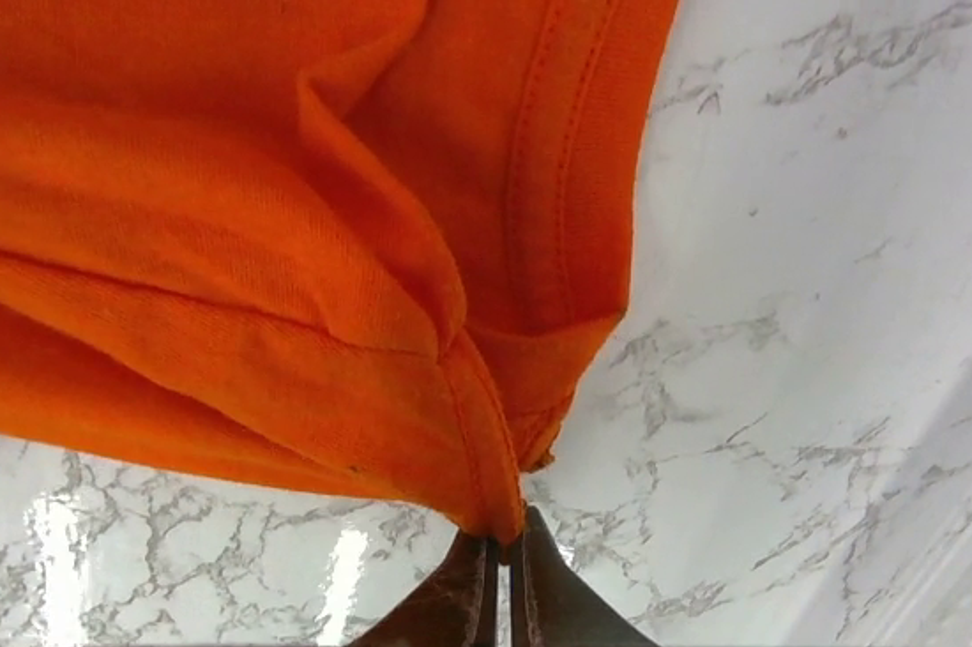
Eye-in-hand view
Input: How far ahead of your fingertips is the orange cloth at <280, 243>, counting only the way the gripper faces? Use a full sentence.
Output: In the gripper's forward direction, the gap from the tips to the orange cloth at <280, 243> measures 0.5 in.
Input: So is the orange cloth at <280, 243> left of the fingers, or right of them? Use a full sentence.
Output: To grasp the orange cloth at <280, 243>, the jaws have to slide left.
